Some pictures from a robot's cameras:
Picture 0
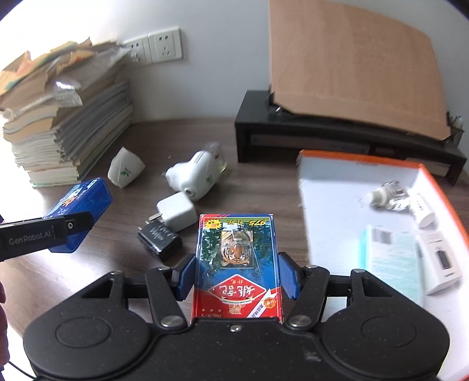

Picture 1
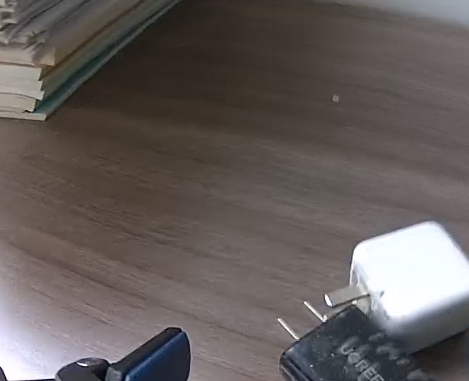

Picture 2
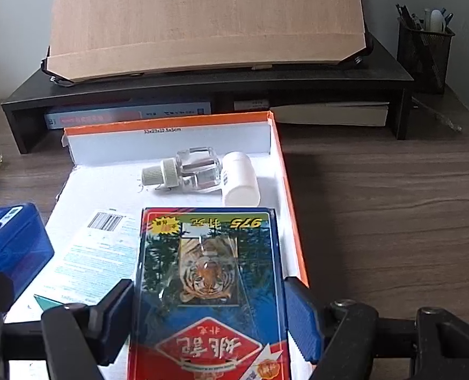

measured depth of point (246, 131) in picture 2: 413 mm
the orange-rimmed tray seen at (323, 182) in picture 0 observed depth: 316 mm
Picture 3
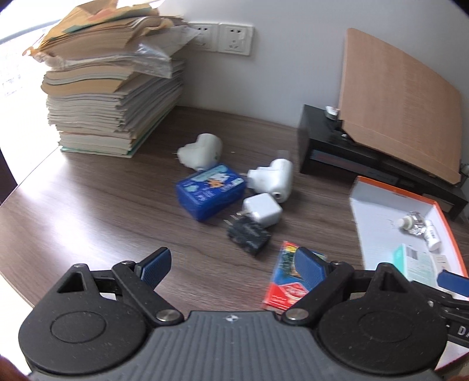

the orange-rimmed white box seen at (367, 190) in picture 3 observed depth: 346 mm
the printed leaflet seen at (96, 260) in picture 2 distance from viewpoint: 275 mm
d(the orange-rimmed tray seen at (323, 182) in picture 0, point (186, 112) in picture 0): 407 mm
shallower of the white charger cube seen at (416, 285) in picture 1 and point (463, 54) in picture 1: the white charger cube seen at (416, 285) in picture 1
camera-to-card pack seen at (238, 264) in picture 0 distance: 133 mm
